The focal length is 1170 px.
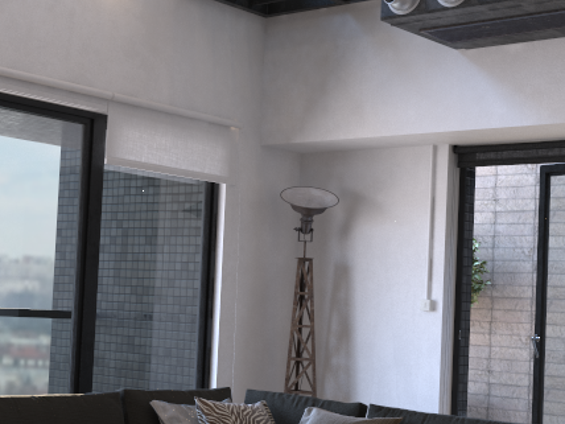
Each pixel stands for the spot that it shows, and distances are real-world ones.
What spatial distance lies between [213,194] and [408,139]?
111cm

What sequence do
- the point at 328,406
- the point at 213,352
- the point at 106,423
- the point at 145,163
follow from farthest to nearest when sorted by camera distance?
the point at 213,352 → the point at 145,163 → the point at 328,406 → the point at 106,423

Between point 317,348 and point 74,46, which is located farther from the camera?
point 317,348

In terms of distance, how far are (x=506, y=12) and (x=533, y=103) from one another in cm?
63

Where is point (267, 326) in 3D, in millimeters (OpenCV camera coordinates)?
(-91, 672, 6881)

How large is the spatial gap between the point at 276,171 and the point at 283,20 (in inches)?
34.4

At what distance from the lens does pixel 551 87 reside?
581cm

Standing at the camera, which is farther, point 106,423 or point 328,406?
point 328,406

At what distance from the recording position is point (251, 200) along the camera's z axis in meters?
6.78

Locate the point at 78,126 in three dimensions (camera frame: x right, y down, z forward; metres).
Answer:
(-1.02, -0.43, 5.82)

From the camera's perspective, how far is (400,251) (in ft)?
21.9

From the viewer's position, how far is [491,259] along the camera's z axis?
990cm

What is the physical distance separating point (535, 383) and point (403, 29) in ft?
8.07

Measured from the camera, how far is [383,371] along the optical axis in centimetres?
668

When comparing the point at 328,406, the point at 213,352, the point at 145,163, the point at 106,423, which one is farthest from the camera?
the point at 213,352

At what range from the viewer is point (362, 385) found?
22.1ft

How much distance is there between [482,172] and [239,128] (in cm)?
387

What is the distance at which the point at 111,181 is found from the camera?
19.7ft

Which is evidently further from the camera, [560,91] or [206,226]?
[206,226]

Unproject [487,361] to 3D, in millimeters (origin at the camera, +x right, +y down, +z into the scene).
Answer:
(1659, 1222, 9833)

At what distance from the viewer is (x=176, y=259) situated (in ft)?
21.0

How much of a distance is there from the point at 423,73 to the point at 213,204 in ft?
4.41

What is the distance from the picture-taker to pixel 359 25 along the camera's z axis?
6.51m
